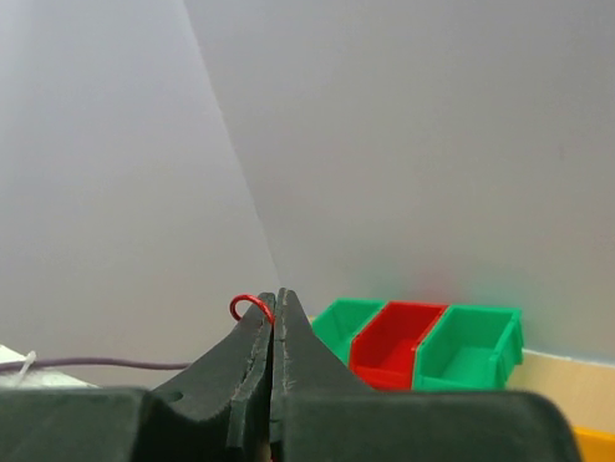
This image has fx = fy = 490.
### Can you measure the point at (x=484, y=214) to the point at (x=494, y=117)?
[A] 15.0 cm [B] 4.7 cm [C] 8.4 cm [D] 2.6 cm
A

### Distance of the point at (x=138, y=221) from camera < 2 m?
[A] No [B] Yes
B

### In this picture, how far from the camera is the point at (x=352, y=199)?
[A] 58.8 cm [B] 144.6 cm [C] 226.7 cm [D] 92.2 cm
D

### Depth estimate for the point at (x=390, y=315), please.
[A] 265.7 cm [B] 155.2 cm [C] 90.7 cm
C

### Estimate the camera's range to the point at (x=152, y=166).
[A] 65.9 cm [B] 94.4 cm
B

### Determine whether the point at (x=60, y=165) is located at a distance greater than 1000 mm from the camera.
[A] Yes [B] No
B

